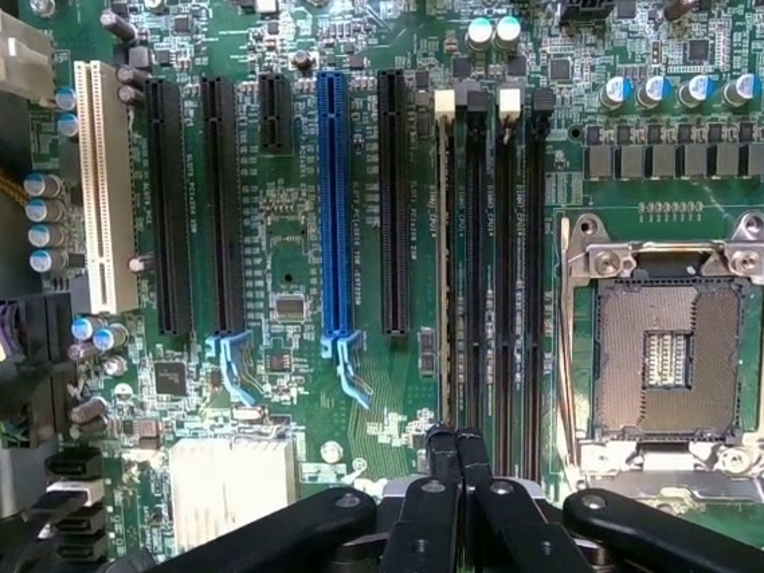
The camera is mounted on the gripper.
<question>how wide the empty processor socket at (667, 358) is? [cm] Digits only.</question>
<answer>4.8</answer>
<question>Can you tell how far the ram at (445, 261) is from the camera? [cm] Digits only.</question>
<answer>18.4</answer>
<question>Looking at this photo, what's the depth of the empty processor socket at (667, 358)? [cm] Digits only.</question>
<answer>18.6</answer>
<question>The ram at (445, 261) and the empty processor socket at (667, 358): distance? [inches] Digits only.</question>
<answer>3.4</answer>
